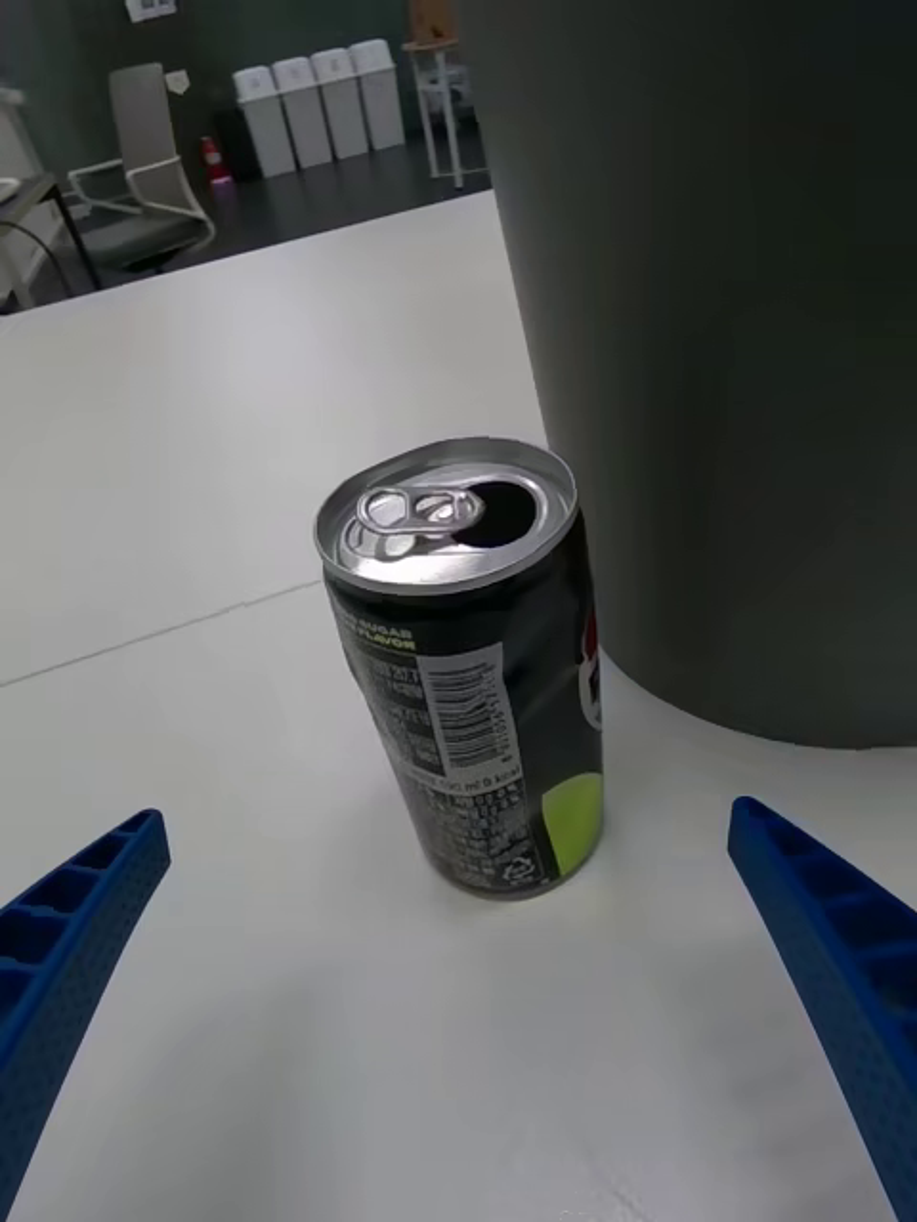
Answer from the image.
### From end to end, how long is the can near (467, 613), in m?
~0.113 m

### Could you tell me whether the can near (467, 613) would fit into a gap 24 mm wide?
No

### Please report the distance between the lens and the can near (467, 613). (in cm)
~13.1 cm

